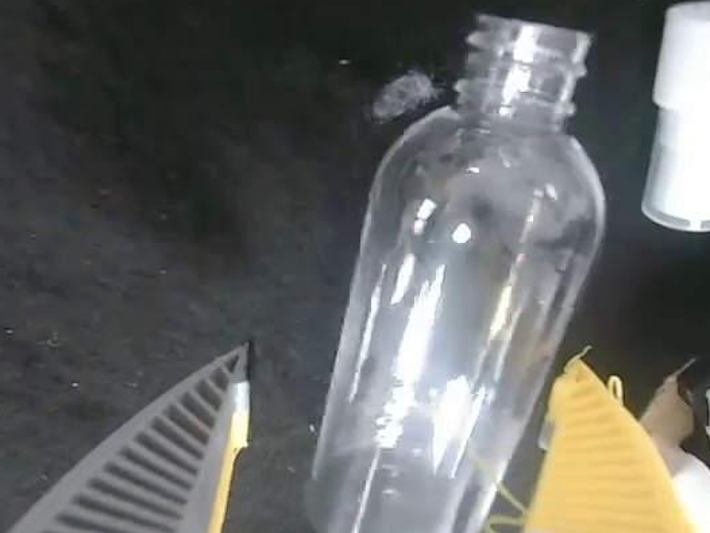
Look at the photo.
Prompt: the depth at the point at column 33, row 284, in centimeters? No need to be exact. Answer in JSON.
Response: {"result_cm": 14}

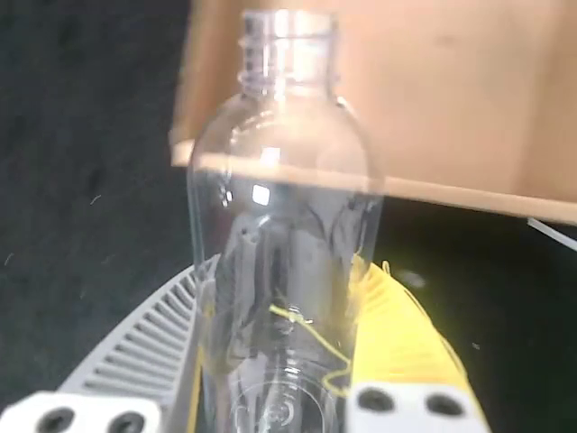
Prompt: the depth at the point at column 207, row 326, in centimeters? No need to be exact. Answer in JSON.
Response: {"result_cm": 10}

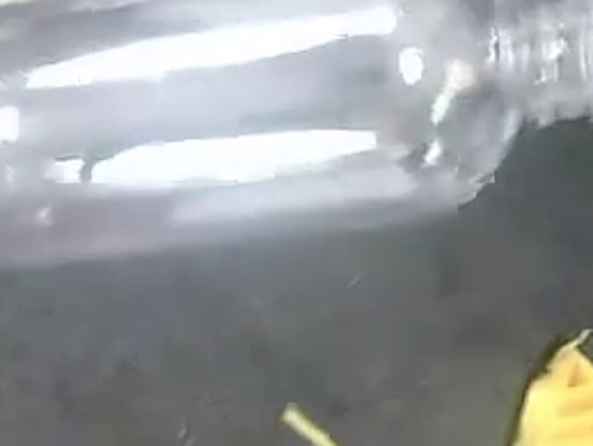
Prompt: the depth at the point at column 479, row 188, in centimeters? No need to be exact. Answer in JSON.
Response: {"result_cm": 19}

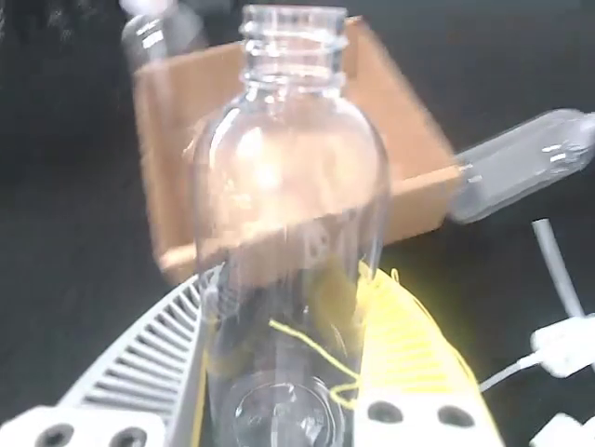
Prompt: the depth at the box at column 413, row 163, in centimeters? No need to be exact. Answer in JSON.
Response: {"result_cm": 28}

